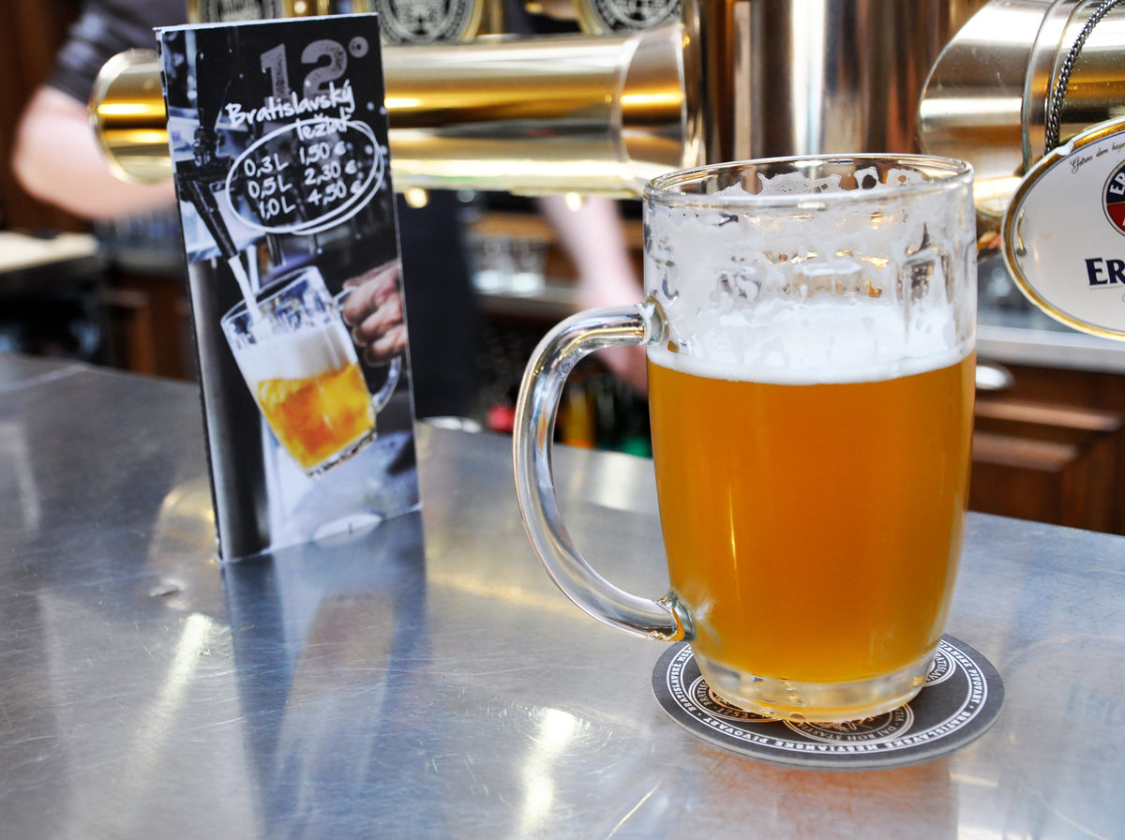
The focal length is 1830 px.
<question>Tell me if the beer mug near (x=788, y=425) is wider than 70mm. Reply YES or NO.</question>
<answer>YES</answer>
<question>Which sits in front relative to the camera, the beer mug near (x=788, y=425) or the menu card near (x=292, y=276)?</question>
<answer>Looks like the beer mug.</answer>
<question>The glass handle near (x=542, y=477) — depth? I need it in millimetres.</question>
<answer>Approximately 534mm.</answer>
